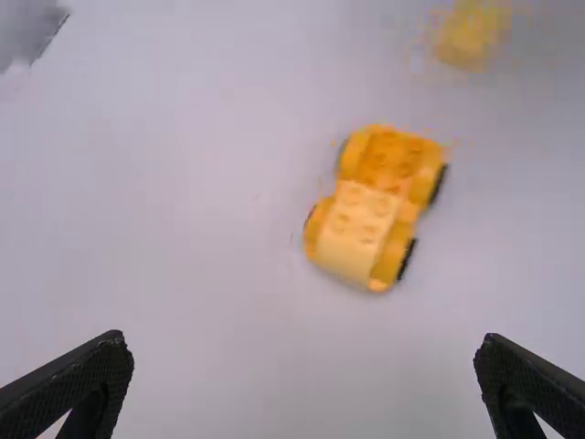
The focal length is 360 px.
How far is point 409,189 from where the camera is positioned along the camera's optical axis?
0.202 meters

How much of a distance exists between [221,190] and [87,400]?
7.29 inches

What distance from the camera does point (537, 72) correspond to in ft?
0.744

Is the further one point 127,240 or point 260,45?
point 260,45

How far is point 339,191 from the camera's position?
19.3 centimetres

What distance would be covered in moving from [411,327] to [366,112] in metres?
0.143

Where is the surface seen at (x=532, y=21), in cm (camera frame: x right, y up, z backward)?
(15.6, 13.5, -23.7)

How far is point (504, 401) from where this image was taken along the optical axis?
83mm

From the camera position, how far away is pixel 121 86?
30.9cm

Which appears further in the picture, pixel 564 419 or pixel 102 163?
pixel 102 163

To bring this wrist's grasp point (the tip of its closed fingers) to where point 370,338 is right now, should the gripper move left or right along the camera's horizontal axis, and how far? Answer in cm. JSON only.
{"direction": "right", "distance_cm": 4.0}

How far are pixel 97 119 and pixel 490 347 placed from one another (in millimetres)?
332

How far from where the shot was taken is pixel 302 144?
250mm

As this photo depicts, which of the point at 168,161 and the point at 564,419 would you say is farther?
the point at 168,161

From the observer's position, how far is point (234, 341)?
222 millimetres

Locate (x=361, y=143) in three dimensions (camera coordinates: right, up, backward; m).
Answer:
(0.035, 0.046, -0.207)

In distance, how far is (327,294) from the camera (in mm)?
217

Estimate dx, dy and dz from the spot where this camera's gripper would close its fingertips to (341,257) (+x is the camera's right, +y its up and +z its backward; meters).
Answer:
(0.021, 0.016, -0.093)

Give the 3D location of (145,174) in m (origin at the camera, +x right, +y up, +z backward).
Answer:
(-0.119, 0.038, -0.275)

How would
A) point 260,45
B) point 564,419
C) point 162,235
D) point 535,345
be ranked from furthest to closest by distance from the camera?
point 260,45 → point 162,235 → point 535,345 → point 564,419

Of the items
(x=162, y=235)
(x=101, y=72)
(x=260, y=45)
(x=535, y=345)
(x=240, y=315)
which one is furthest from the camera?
(x=101, y=72)

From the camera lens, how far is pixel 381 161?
210mm

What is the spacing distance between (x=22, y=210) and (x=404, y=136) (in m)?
0.307

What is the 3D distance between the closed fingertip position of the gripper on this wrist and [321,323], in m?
0.121

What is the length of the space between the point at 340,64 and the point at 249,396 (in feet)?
0.766

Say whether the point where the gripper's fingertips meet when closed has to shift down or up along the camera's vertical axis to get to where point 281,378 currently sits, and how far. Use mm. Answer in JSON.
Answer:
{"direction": "down", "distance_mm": 57}

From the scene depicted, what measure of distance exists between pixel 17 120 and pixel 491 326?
1.371 ft
